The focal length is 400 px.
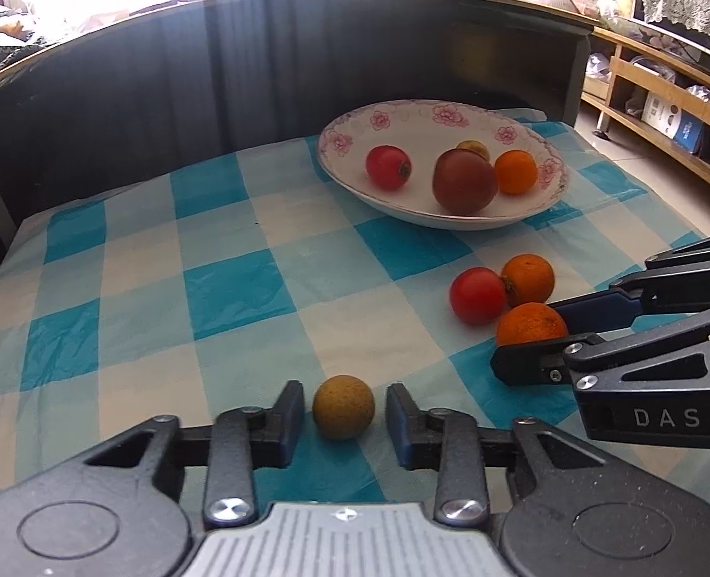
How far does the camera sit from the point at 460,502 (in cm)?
6.0

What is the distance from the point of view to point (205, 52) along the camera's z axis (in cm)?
23.0

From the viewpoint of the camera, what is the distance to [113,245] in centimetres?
23.2

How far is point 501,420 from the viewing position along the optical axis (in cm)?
15.5

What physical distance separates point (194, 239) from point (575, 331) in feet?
0.729

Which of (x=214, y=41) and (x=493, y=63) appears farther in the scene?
(x=493, y=63)

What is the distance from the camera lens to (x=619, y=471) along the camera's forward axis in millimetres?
61

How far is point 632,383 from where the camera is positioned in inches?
3.31

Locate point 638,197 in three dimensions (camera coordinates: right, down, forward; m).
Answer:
(0.248, -0.081, 0.275)

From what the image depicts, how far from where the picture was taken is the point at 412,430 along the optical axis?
103mm

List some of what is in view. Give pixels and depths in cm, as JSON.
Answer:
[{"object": "flowered bowl", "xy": [342, 140], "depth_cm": 28.2}, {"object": "cloth", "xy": [236, 297], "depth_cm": 20.3}, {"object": "red fruit", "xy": [478, 296], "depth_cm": 18.1}, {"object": "small brown fruit", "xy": [343, 407], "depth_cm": 13.9}]

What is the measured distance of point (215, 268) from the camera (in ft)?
0.716

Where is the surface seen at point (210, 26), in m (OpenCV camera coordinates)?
(-0.098, -0.181, 0.216)

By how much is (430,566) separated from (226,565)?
0.097 ft

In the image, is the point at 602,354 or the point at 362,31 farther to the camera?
the point at 362,31

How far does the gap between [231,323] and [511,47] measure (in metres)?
0.357

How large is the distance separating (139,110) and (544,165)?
30.1cm

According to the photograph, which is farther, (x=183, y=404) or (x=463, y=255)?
(x=463, y=255)
